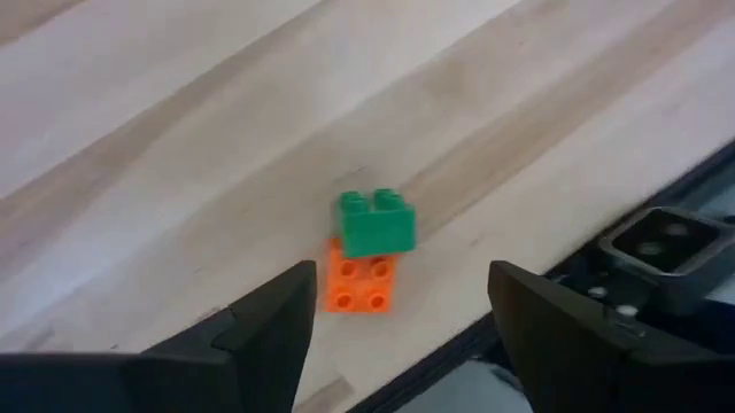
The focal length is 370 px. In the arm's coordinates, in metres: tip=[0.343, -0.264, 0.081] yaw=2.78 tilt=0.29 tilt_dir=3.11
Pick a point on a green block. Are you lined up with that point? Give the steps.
Green block: at (379, 221)
Spot straight below the gripper: (361, 226)
Gap right in the image ≈ 0.008 m
Gap up in the image ≈ 0.002 m
Image right, in the arm's axes = (cos(yaw), sin(yaw)) = (cos(2.78), sin(2.78)) = (-0.935, 0.354)
Image up, in the arm's axes = (-sin(yaw), cos(yaw)) = (-0.354, -0.935)
Move = gap right × image right + gap up × image up = 0.008 × (-0.935, 0.354) + 0.002 × (-0.354, -0.935) = (-0.008, 0.001) m
Goal = tip + move = (0.343, -0.264) + (-0.008, 0.001) = (0.335, -0.263) m
Distance to move = √((-0.008)² + 0.001²) = 0.008 m
Lined up (within 0.02 m)? 0.008 < 0.02, so yes
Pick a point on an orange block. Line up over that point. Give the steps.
Orange block: at (361, 277)
Spot straight below the gripper: (361, 226)
Gap right in the image ≈ 0.001 m
Gap up in the image ≈ -0.026 m
Image right, in the arm's axes = (cos(yaw), sin(yaw)) = (cos(2.78), sin(2.78)) = (-0.935, 0.354)
Image up, in the arm's axes = (-sin(yaw), cos(yaw)) = (-0.354, -0.935)
Move = gap right × image right + gap up × image up = 0.001 × (-0.935, 0.354) + (-0.026) × (-0.354, -0.935) = (0.008, 0.025) m
Goal = tip + move = (0.343, -0.264) + (0.008, 0.025) = (0.351, -0.239) m
Distance to move = √(0.008² + 0.025²) = 0.026 m
Lined up before the move (within 0.02 m)? 0.026 ≥ 0.02, so no
